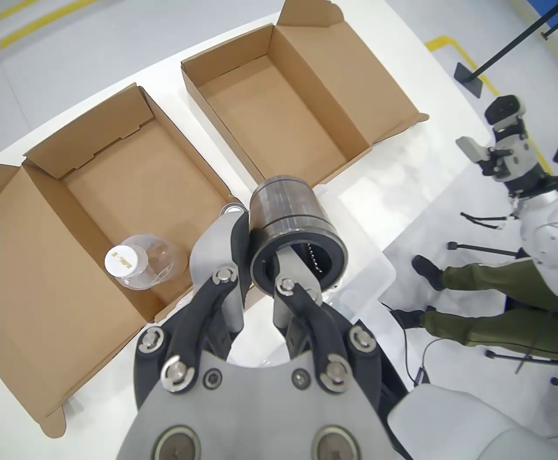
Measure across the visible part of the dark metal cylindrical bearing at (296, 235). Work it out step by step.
Actual span ≈ 4.9 cm
Endpoints: (250, 235), (337, 235)
Span in the image = 337 - 250 = 87 px
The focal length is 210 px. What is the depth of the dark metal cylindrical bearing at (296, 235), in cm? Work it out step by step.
Depth = focal length × actual span / span in the image = 210 × 4.9 / 87 = 11.8 cm
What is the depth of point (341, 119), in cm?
40.7
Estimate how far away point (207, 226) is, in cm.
38.2
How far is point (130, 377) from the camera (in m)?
0.332
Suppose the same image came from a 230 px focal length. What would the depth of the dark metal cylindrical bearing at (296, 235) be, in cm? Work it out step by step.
Depth = focal length × actual span / span in the image = 230 × 4.9 / 87 = 13.0 cm
